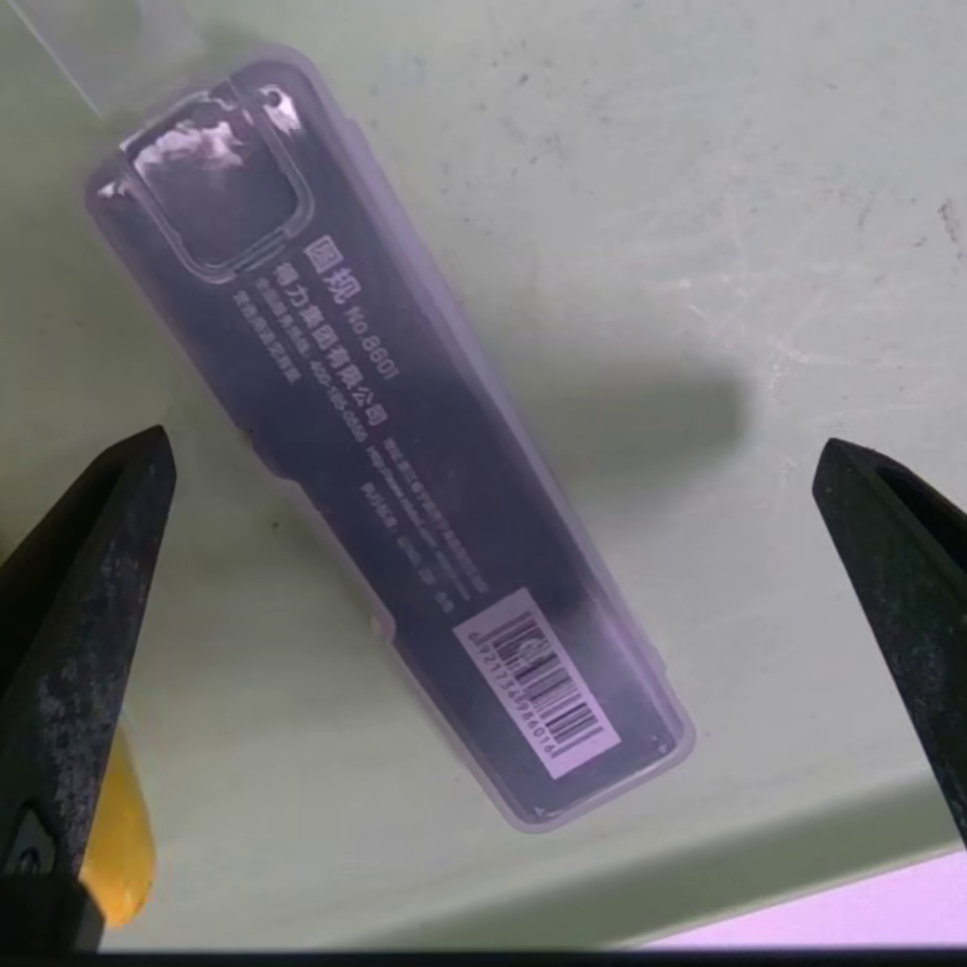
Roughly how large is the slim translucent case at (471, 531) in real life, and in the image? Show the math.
Physical size ~ 12.4 cm
Opposite edges: (174, 102), (643, 780)
Size in pixels = sqrt((643 - 174)**2 + (780 - 102)**2) = 824 px
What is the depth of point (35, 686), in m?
0.08
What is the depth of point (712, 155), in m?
0.13
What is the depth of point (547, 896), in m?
0.17
